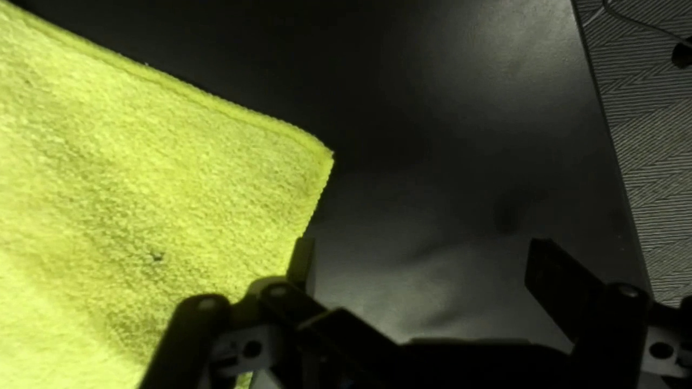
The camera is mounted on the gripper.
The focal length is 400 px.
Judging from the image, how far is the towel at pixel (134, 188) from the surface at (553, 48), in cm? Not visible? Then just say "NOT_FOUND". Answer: 19.2 cm
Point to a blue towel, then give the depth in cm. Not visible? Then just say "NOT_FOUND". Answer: NOT_FOUND
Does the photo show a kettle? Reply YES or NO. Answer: NO
